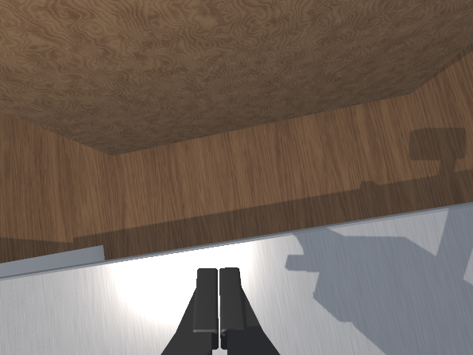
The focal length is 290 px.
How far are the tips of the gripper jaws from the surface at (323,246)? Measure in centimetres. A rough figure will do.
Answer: ~15 centimetres.
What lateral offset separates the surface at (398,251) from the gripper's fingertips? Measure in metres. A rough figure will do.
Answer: Right: 0.15 metres.
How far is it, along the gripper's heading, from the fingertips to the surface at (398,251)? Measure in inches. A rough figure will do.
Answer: ~4 inches.
